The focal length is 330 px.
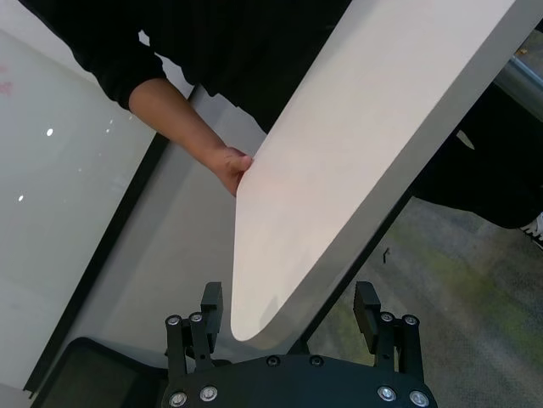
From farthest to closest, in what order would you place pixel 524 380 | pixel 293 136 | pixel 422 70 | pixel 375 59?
pixel 524 380 > pixel 293 136 > pixel 375 59 > pixel 422 70

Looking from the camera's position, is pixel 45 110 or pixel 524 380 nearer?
pixel 524 380

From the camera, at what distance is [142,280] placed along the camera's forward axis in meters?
1.550

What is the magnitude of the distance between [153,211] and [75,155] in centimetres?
37.8

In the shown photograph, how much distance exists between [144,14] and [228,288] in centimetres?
131.3

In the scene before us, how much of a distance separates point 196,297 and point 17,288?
31.17 inches

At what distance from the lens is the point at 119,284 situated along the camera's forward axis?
5.050 feet

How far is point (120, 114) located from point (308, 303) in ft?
4.407

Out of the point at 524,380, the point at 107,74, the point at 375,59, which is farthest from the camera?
the point at 524,380

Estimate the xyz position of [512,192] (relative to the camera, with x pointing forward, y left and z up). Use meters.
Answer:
(0.750, -0.554, 0.024)

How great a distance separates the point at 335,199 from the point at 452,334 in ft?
3.296

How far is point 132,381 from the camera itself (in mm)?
1511

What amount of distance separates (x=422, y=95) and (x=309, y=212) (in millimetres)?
100

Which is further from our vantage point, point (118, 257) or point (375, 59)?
point (118, 257)

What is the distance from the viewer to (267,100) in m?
0.612

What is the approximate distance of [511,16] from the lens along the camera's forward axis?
14.6 cm

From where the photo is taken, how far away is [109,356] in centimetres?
156.1

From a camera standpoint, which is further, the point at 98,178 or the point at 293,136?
the point at 98,178

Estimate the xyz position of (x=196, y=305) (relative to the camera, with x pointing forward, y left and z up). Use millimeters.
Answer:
(1630, 355, -502)

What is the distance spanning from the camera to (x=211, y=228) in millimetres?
1522

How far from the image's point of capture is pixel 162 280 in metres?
1.566

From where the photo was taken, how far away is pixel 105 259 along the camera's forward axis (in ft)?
4.899

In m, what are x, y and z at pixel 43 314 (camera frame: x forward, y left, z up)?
(1.530, 1.045, -0.515)
